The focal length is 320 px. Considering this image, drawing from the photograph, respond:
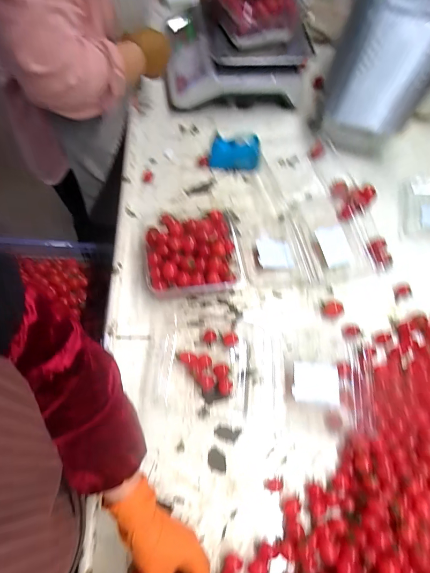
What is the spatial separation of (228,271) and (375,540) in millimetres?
454

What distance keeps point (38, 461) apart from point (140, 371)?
0.281 metres

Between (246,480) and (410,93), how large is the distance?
80.1 cm

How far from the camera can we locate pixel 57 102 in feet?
1.948

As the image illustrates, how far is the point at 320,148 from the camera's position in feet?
2.617

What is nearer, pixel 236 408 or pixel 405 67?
pixel 236 408

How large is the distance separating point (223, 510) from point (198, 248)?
41.7 cm

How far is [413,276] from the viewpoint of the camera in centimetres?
66.1

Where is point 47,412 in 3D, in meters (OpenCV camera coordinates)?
(-0.162, 0.124, 0.277)

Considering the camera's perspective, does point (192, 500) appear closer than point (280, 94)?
Yes

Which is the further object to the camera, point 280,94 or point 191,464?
point 280,94

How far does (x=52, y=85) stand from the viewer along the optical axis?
0.563 metres

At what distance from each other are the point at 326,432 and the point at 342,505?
0.104 metres

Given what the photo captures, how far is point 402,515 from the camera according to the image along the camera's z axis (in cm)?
40.8

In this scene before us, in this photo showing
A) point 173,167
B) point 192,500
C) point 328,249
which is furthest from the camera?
point 173,167

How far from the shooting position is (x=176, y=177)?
0.738 meters

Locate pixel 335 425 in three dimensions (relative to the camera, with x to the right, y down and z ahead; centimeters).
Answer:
(18.6, 22.8, 49.4)

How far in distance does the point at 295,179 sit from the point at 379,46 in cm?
24.2

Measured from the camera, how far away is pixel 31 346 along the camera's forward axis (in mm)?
282

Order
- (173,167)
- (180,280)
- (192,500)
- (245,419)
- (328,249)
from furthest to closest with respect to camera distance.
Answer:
(173,167)
(328,249)
(180,280)
(245,419)
(192,500)

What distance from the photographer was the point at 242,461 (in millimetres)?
462

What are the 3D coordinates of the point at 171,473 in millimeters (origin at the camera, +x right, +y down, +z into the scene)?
(-69, 289, 440)

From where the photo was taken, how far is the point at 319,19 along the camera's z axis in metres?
0.963
